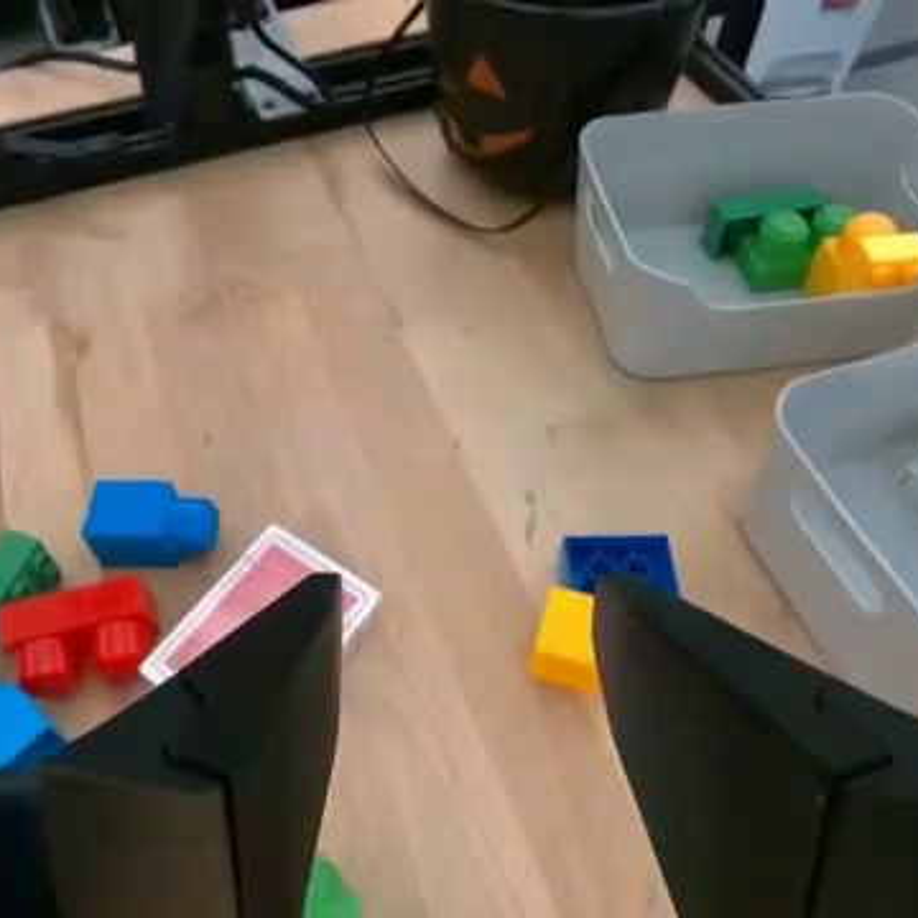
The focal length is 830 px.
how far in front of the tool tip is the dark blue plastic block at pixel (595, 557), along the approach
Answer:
23.8 cm.
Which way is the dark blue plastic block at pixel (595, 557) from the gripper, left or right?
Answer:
It's right for the dark blue plastic block at pixel (595, 557).
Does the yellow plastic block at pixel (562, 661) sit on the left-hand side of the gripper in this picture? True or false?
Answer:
False.
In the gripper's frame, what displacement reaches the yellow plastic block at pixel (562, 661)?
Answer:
The hand-frame displacement from the fingertips to the yellow plastic block at pixel (562, 661) is 6.2 cm right, 14.1 cm down and 19.5 cm forward.
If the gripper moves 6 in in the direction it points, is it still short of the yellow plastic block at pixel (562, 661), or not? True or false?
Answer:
True.
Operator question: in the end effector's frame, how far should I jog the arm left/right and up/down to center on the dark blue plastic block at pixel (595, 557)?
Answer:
Aligning the claw with the dark blue plastic block at pixel (595, 557) in the gripper's frame takes 8.3 cm right and 11.4 cm down.
